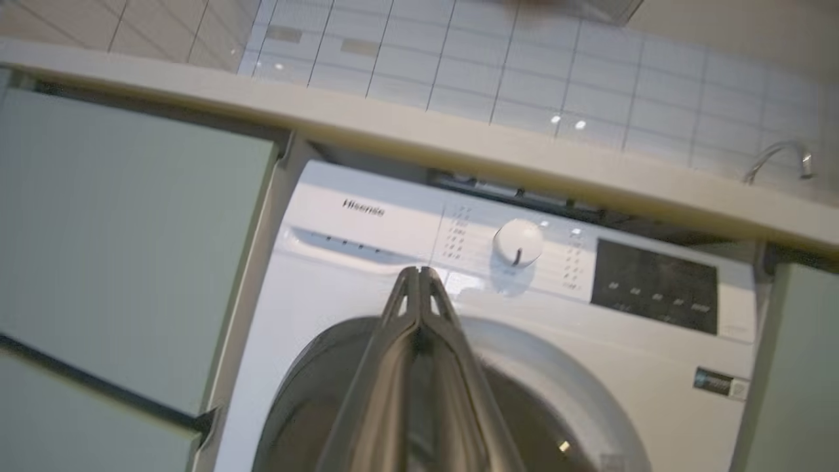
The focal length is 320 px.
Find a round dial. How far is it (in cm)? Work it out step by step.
Pixel: (517, 241)
Opposite edges: (502, 259), (537, 225)
Size in the image = √((537 - 502)² + (259 - 225)²) = 49 px
Real size ≈ 5.5 cm
Distance = focal length · real size / size in the image = 320 · 5.5 / 49 = 35.9 cm
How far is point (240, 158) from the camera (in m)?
0.387
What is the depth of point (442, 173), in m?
0.401
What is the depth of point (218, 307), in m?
0.385
